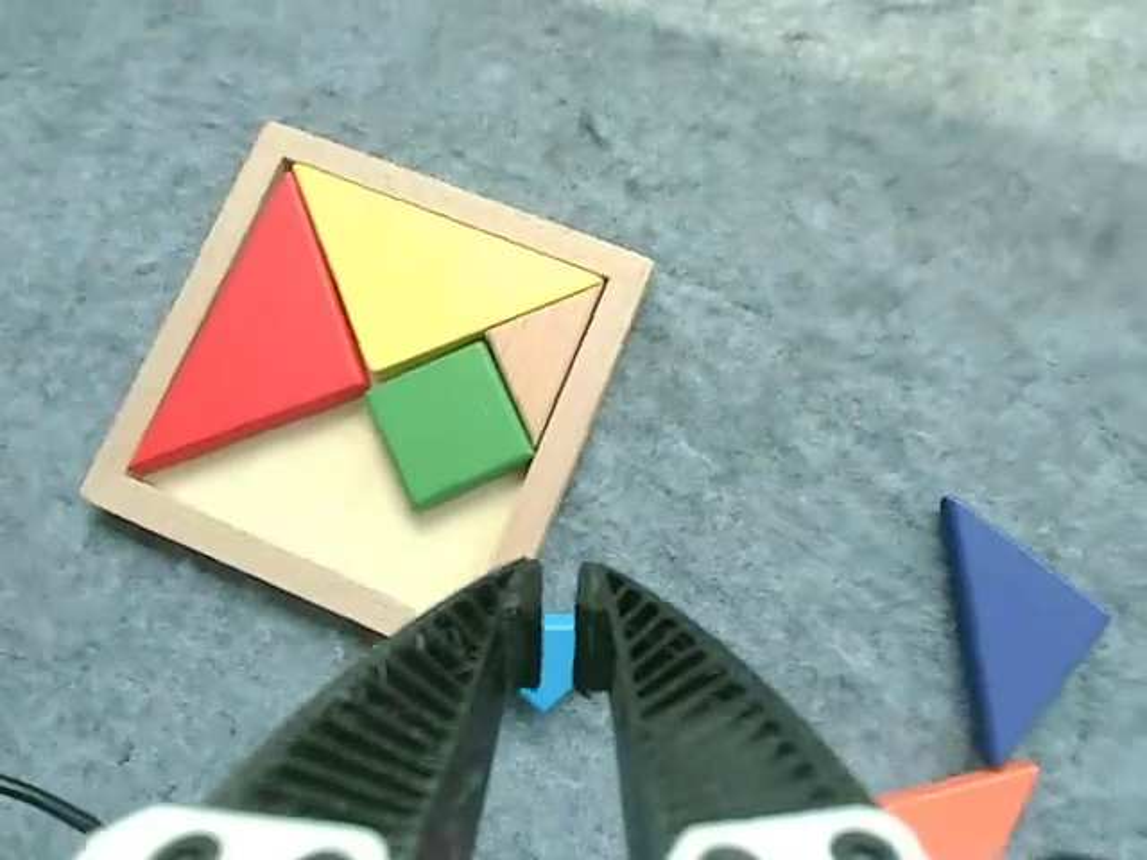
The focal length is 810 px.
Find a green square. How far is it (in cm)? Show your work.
Pixel: (448, 421)
Endpoints: (389, 452), (511, 397)
Size in the image = sqrt((511 - 389)^2 + (452 - 397)^2) = 134 px
Actual size ≈ 3.5 cm
Distance from the camera = focal length * actual size / size in the image = 810 * 3.5 / 134 = 21.2 cm
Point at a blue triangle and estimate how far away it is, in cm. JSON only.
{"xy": [1029, 626], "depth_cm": 19.7}
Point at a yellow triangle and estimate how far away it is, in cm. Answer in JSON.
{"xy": [423, 278], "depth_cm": 22.1}
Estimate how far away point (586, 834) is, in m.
0.20
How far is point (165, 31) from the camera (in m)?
0.25
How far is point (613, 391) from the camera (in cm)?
22.3
